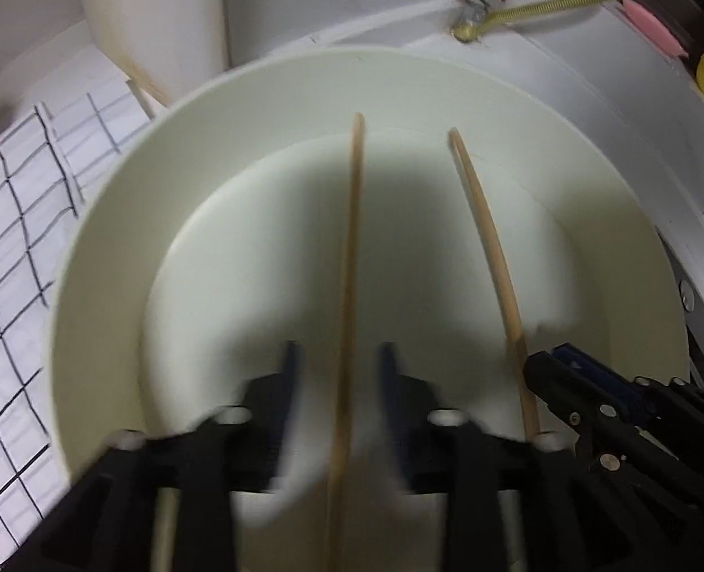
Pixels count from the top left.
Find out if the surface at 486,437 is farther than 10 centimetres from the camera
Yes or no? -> no
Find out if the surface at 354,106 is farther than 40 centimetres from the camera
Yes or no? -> no
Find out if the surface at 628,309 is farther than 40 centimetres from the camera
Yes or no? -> no
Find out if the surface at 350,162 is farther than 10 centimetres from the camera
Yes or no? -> yes
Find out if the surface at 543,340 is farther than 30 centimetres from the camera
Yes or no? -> no
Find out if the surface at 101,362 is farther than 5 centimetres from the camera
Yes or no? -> yes
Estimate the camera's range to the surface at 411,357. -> 15.5 centimetres
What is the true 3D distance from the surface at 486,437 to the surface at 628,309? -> 16.7 centimetres
